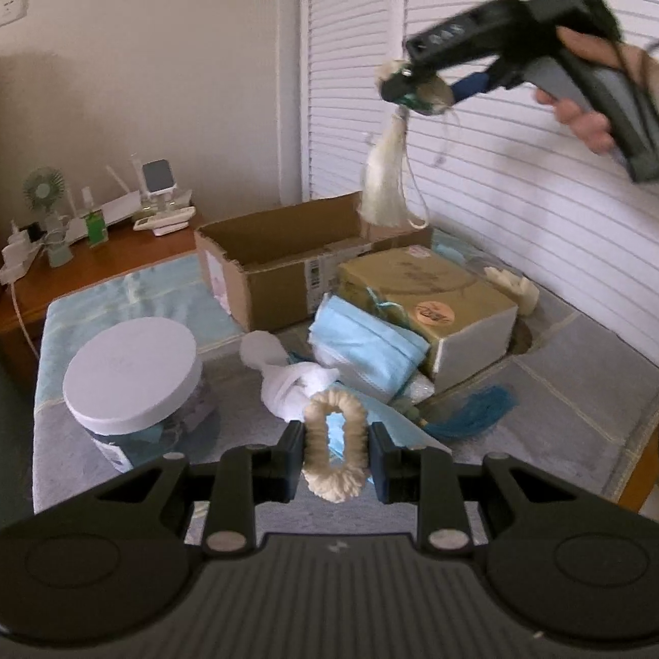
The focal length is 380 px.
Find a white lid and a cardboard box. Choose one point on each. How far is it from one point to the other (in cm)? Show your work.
White lid: pixel (137, 371), depth: about 21.0 cm
Cardboard box: pixel (458, 312), depth: about 27.5 cm
Difference in the image plane: about 21.9 cm
Depth difference = 27.5 - 21.0 = 6.5 cm
Distance = sqrt(difference in the image plane^2 + depth difference^2) = sqrt(21.9^2 + 6.5^2) = 22.8 cm
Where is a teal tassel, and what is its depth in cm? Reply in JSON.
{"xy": [486, 406], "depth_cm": 27.4}
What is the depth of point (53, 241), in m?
0.595
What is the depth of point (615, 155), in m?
0.180
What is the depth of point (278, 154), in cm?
98.8
